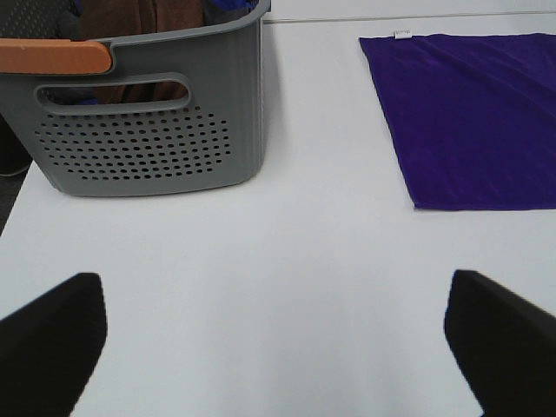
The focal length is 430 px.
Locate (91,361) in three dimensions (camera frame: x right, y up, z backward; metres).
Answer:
(-0.048, -0.045, -0.112)

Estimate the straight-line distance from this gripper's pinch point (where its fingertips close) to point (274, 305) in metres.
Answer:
0.27

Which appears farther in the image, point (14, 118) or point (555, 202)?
point (555, 202)

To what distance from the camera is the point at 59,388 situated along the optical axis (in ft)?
0.32

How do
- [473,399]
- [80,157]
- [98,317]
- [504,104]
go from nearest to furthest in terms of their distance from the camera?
[98,317] < [473,399] < [80,157] < [504,104]

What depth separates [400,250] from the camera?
0.41 m

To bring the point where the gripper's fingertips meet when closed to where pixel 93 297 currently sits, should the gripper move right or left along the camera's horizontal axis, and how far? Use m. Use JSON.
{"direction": "left", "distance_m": 0.048}

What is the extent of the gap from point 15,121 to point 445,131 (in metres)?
0.45

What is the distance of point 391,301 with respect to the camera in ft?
1.24

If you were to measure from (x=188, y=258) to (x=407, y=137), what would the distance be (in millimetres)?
287

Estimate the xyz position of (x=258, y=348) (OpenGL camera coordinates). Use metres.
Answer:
(-0.015, -0.131, -0.355)

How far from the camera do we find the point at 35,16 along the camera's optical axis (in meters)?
0.45

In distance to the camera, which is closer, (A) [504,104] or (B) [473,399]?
(B) [473,399]

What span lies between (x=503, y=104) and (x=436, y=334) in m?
0.32

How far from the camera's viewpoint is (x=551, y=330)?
0.09m

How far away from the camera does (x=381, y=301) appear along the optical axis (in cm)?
38.0

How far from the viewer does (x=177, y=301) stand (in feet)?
1.26

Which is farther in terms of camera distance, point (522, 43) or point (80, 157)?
point (522, 43)

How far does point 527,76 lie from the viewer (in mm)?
561

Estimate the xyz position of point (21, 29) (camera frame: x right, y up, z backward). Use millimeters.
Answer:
(-254, 159, -430)

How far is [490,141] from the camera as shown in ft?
1.64

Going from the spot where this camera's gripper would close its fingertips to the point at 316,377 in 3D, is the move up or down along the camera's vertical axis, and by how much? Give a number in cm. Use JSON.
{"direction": "down", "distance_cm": 11.6}

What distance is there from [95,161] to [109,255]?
0.09 m

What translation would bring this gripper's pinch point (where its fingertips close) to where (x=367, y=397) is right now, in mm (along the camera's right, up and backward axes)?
(69, -127, -209)

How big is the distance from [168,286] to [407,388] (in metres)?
0.22

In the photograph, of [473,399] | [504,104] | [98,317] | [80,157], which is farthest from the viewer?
[504,104]

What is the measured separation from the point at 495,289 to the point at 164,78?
11.47 inches
